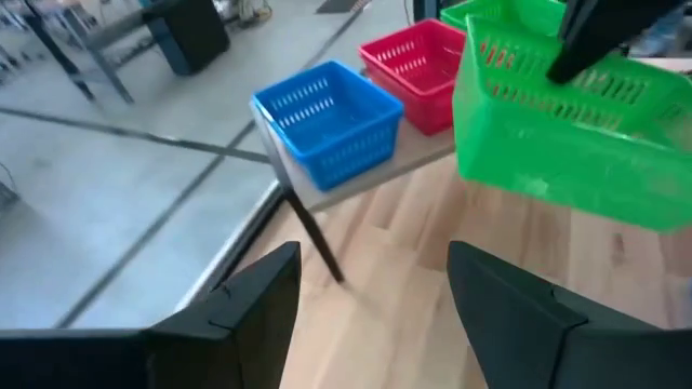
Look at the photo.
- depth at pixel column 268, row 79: 2.9 m
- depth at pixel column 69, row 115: 3.1 m
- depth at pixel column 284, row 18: 3.8 m
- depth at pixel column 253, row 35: 3.7 m
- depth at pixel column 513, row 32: 0.2 m
